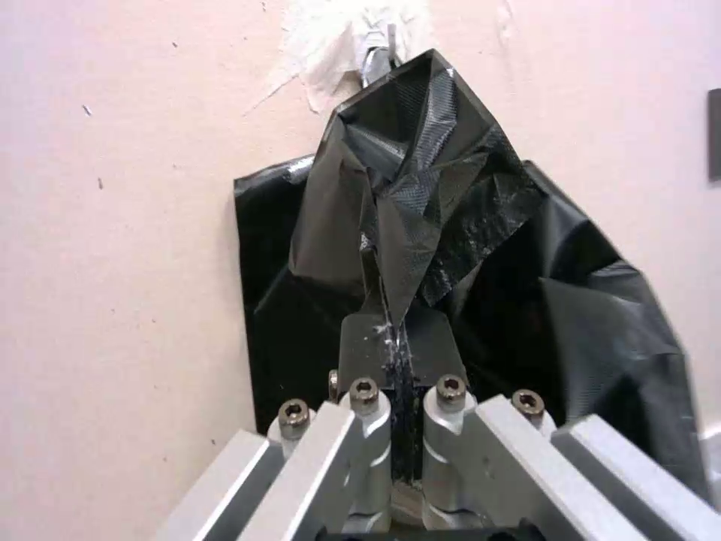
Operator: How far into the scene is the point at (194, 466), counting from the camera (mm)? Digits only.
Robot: 326
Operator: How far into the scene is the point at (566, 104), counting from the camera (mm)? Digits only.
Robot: 406
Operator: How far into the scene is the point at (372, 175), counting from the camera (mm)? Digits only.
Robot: 153
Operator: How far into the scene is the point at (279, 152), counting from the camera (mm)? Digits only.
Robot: 324
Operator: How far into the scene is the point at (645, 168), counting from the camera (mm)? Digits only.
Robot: 457
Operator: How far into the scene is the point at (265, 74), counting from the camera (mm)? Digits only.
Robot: 317
